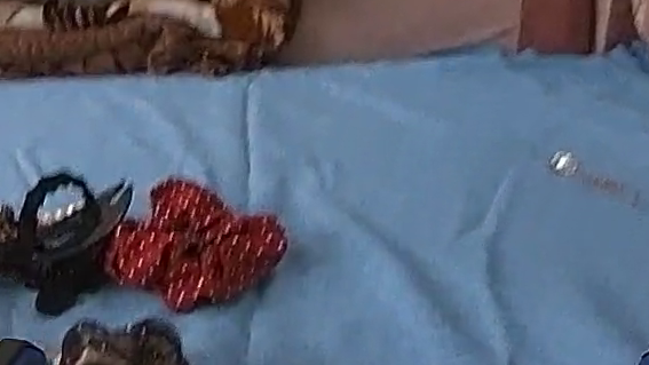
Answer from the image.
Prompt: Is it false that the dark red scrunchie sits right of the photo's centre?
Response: yes

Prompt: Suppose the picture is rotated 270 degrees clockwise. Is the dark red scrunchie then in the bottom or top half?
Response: bottom

